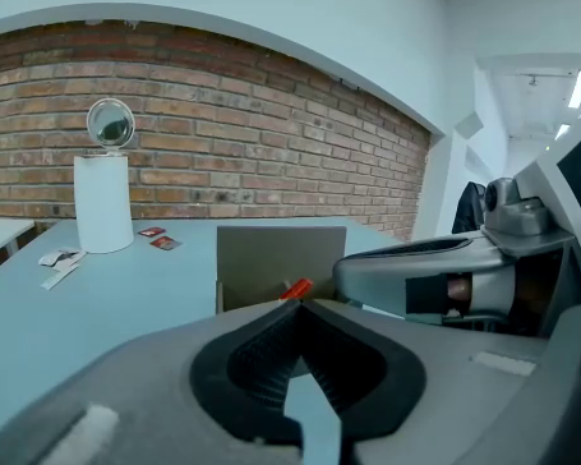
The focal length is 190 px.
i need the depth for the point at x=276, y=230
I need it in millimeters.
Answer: Around 200 mm.
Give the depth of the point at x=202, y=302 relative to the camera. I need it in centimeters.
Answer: Around 28.9 cm.
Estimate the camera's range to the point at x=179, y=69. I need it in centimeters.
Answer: Maybe 43.6 cm.
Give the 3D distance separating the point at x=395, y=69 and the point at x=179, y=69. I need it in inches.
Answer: Just about 37.1 in.
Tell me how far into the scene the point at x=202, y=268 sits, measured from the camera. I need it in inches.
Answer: Roughly 14.7 in.
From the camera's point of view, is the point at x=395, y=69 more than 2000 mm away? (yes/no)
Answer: no
